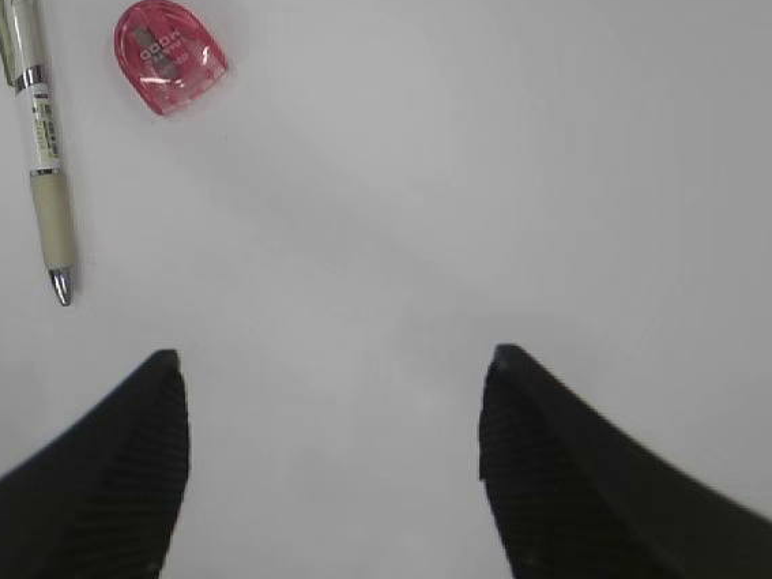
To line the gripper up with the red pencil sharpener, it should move 61 mm left and 23 mm up.
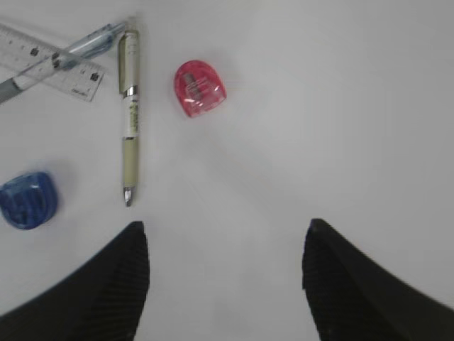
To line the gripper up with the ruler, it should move 141 mm left and 27 mm up.
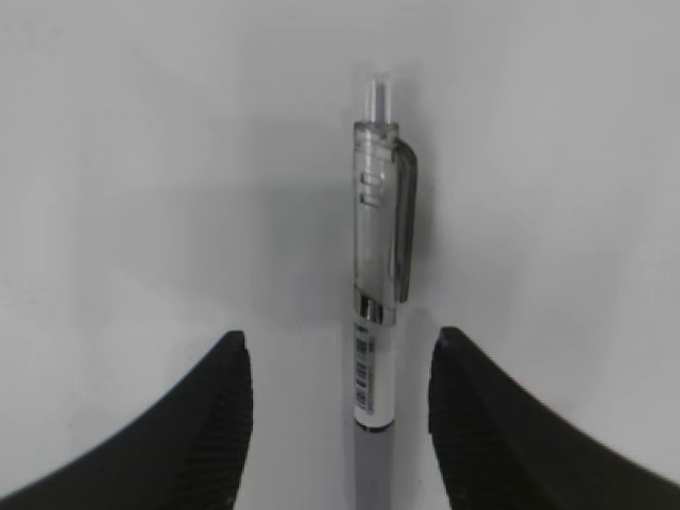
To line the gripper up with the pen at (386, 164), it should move 13 mm right and 35 mm up.
